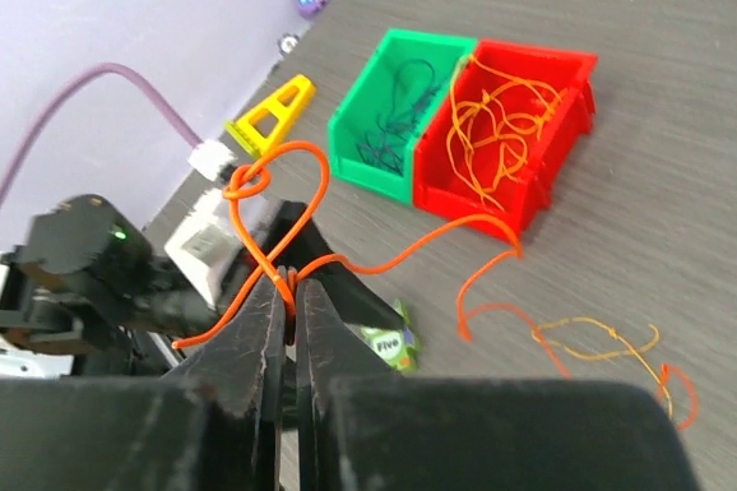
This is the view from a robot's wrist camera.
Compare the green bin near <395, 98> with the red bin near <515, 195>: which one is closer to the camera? The red bin.
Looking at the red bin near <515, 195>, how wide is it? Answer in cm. Around 13 centimeters.
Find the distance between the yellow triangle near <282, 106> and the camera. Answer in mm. Around 795 millimeters.
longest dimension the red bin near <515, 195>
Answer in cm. Around 18 centimeters.
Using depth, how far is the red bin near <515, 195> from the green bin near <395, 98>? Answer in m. Around 0.24 meters.
